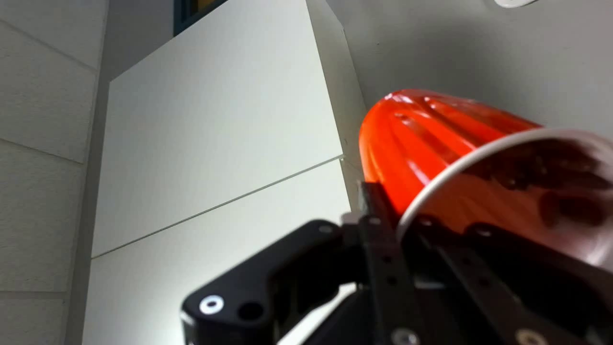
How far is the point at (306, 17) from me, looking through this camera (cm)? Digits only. 85.0
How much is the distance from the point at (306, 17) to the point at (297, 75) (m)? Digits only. 0.157
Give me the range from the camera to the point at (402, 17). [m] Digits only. 1.077
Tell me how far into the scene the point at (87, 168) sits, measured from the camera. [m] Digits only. 1.372
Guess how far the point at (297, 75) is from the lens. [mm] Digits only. 809
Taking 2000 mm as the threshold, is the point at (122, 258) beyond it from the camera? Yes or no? no
